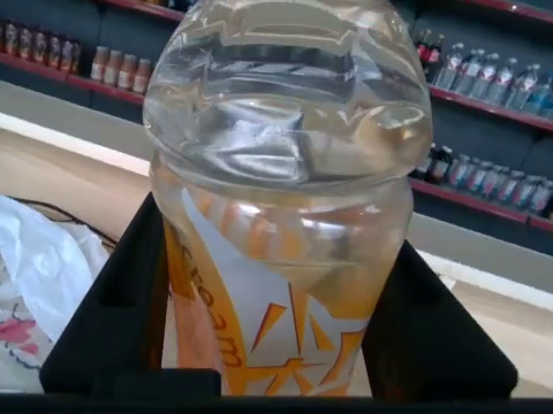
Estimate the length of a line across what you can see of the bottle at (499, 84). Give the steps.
Real size ~ 21.5 cm
Edge pixels: (491, 102), (513, 58)
Size in pixels = sqrt((513 - 491)**2 + (102 - 58)**2) = 49 px
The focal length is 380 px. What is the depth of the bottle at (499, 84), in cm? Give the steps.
Depth = focal length * real size / size in pixels = 380 * 21.5 / 49 = 166.7 cm
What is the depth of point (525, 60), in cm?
163.2
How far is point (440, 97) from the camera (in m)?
1.678
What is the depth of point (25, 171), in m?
0.589
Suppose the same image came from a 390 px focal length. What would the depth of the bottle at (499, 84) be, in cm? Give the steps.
Depth = focal length * real size / size in pixels = 390 * 21.5 / 49 = 171.1 cm
